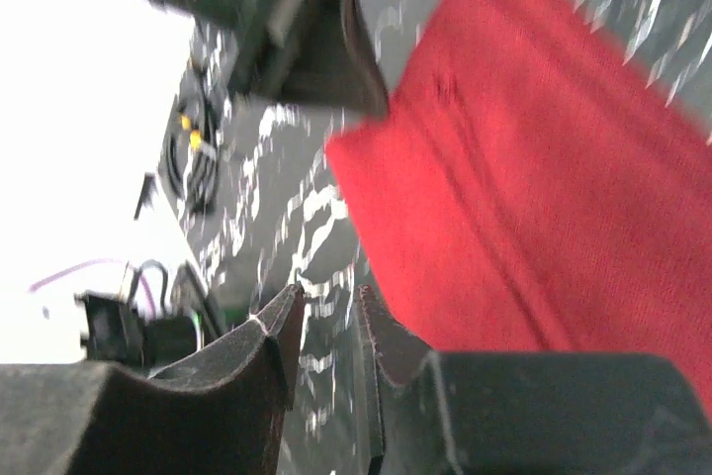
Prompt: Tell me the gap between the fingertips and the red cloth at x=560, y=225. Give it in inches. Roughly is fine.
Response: 5

